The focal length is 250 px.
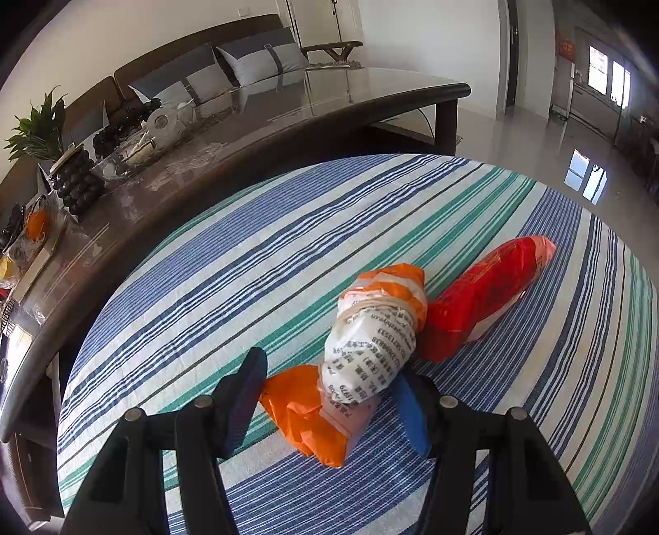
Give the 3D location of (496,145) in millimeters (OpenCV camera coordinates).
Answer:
(1092, -884, 1153)

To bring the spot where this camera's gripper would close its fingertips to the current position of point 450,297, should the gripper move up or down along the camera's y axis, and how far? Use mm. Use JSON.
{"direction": "up", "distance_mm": 28}

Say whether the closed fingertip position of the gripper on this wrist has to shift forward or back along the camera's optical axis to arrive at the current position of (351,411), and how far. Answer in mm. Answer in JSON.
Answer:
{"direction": "back", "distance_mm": 40}

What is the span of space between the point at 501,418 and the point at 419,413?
3.2cm

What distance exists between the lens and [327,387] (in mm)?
89

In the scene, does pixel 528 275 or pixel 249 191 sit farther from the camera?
pixel 249 191

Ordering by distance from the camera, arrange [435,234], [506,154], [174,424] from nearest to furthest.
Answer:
1. [174,424]
2. [435,234]
3. [506,154]

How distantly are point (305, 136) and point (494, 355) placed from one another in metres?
0.29

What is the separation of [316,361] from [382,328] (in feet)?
0.17

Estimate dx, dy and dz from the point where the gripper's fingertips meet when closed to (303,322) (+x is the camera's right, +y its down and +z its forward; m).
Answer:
(-0.012, -0.013, 0.014)

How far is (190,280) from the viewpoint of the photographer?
18.1 cm

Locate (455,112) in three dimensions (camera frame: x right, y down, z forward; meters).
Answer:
(0.334, -0.440, 0.473)

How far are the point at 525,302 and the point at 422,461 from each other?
114 mm

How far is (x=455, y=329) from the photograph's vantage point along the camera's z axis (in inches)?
4.07

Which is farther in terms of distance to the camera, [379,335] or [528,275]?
[528,275]

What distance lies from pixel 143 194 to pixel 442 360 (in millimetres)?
353

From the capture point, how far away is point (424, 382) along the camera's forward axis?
87 mm

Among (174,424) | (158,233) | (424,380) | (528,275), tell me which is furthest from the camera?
(158,233)

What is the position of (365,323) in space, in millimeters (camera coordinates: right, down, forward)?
(15, 15, 93)

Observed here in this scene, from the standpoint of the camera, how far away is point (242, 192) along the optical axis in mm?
243

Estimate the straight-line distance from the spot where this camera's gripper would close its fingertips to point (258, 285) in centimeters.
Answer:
6.6

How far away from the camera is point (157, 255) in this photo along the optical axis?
0.686ft

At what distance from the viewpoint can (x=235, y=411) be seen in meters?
0.07

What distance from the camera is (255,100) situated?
43.1cm

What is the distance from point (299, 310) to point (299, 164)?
0.20 metres

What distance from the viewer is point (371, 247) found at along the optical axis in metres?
0.17
